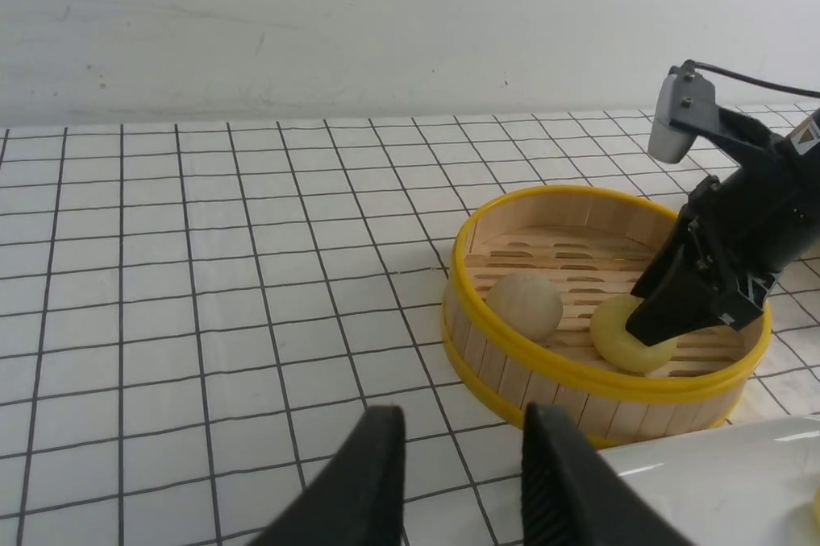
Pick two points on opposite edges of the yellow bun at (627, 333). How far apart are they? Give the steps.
Actual span ≈ 5.4 cm
Endpoints: (600, 304), (658, 368)
Span in the image = √((658 − 600)² + (368 − 304)²) = 86 px
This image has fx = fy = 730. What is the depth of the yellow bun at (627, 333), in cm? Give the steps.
Distance = focal length × actual span ÷ span in the image = 730 × 5.4 ÷ 86 = 45.8 cm
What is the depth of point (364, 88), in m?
0.759
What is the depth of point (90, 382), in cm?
45.6
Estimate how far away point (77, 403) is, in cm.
44.2
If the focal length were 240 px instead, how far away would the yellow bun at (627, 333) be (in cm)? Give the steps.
Distance = focal length × actual span ÷ span in the image = 240 × 5.4 ÷ 86 = 15.1 cm
